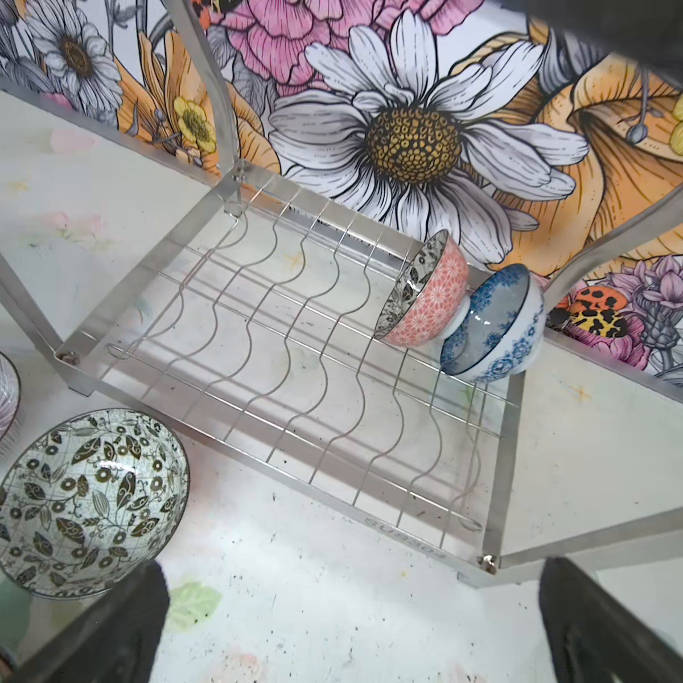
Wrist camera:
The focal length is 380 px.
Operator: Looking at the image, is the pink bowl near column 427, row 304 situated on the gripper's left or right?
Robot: Right
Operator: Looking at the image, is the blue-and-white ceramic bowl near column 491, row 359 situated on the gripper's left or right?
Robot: Right
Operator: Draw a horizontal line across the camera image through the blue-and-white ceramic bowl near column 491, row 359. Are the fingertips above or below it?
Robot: Below
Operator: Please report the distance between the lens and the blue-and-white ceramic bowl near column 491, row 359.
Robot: 12.7 inches
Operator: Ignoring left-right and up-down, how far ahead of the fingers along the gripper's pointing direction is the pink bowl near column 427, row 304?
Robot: 9.7 inches
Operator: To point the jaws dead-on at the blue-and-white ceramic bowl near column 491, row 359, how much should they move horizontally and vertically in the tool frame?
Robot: Right: 4.7 inches / down: 2.2 inches
